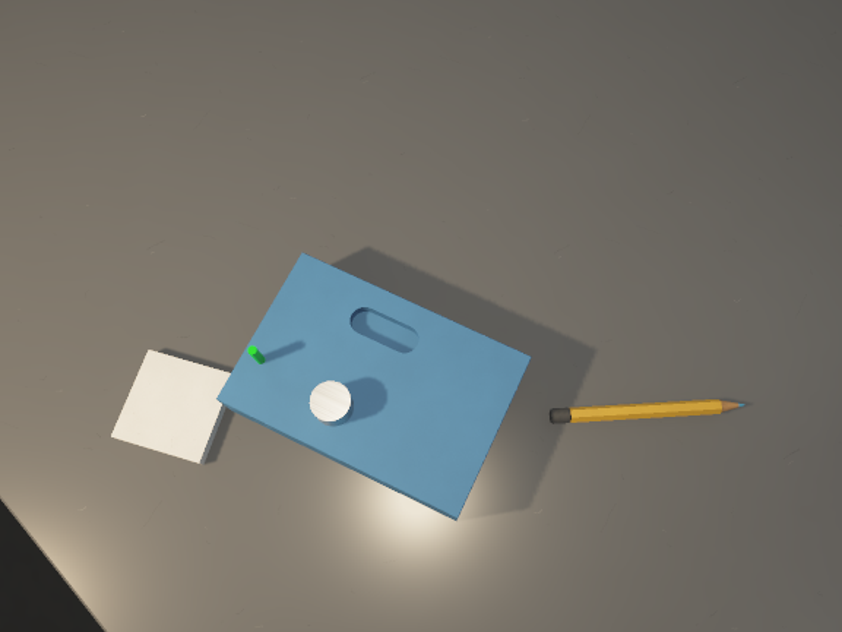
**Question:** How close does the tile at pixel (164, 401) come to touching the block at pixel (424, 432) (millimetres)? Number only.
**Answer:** 5

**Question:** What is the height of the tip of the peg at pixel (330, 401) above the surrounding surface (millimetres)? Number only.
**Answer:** 17

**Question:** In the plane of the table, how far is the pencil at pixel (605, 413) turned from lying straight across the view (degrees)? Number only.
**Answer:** 3

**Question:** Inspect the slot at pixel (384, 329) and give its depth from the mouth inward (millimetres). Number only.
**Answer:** 9

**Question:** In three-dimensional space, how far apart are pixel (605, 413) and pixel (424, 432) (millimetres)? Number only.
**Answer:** 125

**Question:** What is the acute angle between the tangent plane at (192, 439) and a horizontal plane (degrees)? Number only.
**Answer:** 0

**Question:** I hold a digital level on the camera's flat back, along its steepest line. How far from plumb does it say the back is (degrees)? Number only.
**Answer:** 71

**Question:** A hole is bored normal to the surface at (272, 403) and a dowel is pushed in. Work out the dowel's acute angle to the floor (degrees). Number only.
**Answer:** 90

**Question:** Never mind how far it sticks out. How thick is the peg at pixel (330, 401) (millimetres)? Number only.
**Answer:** 25

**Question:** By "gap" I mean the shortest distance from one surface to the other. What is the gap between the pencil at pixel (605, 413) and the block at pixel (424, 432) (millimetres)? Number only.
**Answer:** 26

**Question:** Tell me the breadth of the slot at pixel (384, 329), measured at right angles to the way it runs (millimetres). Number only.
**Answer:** 19

